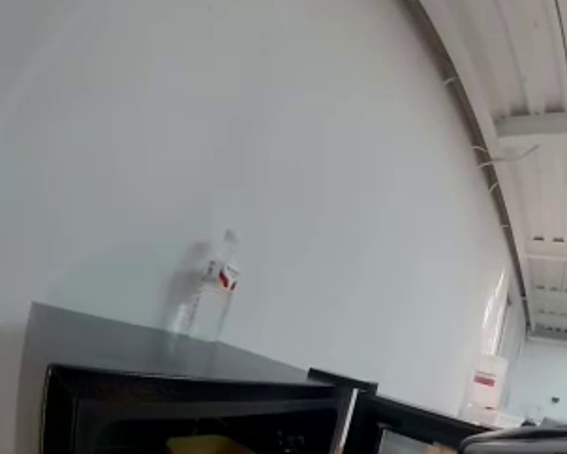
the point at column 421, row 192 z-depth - 127.1 cm
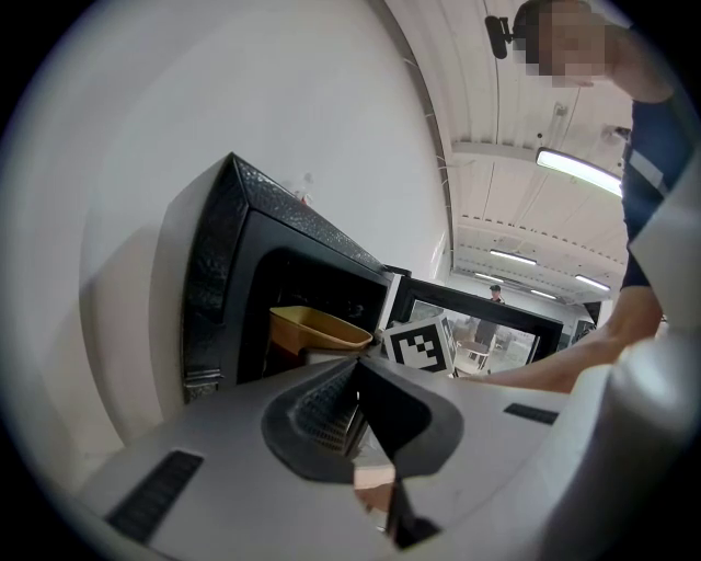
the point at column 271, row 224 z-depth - 8.6 cm
